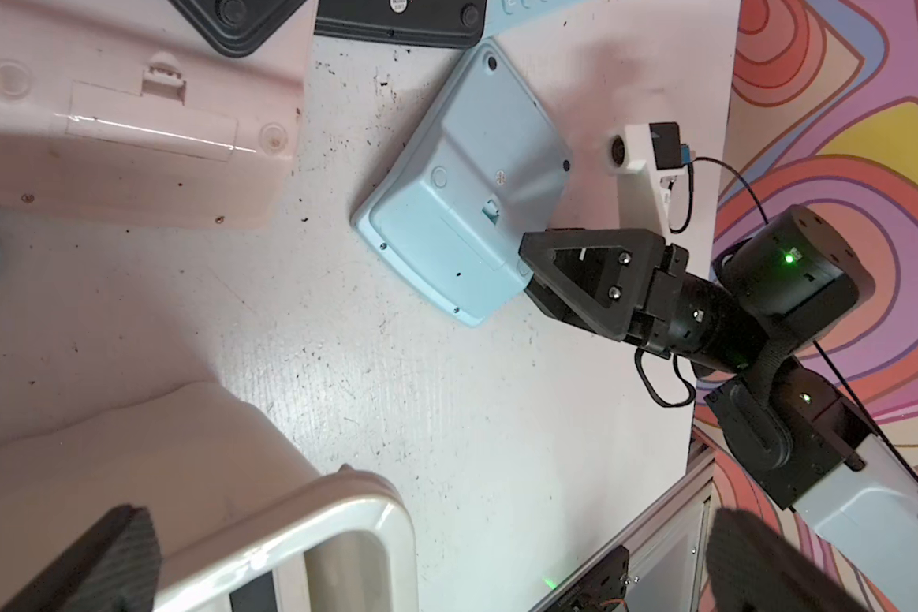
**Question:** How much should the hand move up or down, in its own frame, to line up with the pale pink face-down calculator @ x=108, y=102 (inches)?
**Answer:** 1.7 inches up.

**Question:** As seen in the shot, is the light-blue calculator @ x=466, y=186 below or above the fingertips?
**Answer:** Above.

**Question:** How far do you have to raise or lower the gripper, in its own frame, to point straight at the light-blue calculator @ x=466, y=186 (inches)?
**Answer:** 1.2 inches down.

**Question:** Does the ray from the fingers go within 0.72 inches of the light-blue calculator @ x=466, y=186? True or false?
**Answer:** False.

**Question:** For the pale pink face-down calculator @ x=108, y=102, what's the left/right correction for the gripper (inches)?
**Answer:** 4.9 inches to the left.

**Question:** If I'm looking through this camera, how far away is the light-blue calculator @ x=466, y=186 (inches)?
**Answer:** Approximately 12.8 inches.

